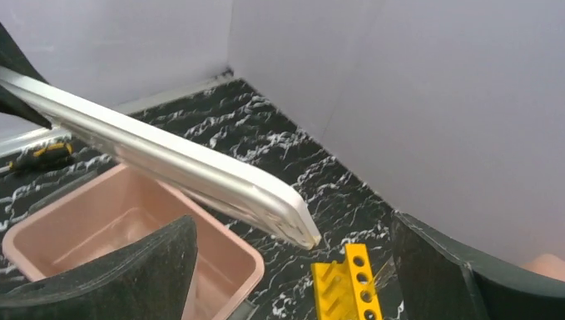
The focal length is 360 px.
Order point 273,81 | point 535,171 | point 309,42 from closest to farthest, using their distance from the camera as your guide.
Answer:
point 535,171 < point 309,42 < point 273,81

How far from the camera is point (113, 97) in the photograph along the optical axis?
93.9 centimetres

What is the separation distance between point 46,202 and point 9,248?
23.4cm

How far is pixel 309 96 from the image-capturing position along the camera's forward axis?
3.008 feet

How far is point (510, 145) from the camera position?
612 mm

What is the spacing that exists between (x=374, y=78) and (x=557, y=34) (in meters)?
0.328

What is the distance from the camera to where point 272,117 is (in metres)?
0.976

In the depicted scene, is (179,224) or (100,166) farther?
(100,166)

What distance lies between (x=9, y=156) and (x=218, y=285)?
49.6cm

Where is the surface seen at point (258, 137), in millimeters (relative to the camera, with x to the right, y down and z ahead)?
(-59, -54, 912)

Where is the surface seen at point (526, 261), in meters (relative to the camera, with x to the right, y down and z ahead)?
(0.471, 0.195, 0.663)

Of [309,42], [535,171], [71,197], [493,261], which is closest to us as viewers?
[493,261]

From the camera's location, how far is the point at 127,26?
841 millimetres

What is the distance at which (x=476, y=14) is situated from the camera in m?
0.581

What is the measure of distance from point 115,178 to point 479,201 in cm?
66.2

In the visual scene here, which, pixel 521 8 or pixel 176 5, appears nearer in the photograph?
pixel 521 8

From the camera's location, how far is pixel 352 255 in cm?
62.1

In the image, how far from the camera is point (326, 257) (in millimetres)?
711

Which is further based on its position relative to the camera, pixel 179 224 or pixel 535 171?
pixel 535 171

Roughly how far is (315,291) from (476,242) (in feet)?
1.172

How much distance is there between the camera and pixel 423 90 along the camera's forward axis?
69.4 cm

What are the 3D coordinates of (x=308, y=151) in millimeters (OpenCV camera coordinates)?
(66, -21, 915)

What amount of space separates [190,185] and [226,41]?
881mm
